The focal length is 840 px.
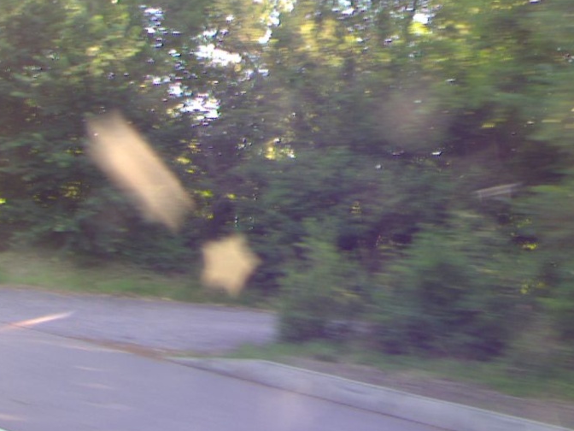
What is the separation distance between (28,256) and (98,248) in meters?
1.90

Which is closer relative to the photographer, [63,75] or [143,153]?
[63,75]

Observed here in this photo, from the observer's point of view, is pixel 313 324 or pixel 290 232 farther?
pixel 290 232

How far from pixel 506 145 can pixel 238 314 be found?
27.2 feet

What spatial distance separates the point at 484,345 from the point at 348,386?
265 cm

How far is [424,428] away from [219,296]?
10867 millimetres

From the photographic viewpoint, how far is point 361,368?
11.1 m

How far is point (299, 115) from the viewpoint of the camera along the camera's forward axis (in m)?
24.2

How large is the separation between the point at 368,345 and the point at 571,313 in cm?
293

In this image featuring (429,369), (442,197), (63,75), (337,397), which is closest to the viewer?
(337,397)

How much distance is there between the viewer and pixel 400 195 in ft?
64.2

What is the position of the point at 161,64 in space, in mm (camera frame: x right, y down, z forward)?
(-3401, -3911, 23363)

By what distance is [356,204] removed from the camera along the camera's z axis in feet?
62.7

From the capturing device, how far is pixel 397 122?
22632 millimetres

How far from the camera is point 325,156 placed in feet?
75.1

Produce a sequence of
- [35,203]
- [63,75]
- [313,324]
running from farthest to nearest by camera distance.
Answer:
[35,203] → [63,75] → [313,324]

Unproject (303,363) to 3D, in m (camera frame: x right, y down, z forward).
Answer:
(0.23, 1.94, 11.35)

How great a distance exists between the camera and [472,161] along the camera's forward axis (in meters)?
21.4

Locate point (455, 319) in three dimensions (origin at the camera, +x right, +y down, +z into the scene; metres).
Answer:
(2.46, 1.45, 12.06)

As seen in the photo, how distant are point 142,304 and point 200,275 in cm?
287

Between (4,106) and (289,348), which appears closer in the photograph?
(289,348)

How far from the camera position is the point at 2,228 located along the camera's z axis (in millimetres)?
23749

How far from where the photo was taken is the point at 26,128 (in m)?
23.2
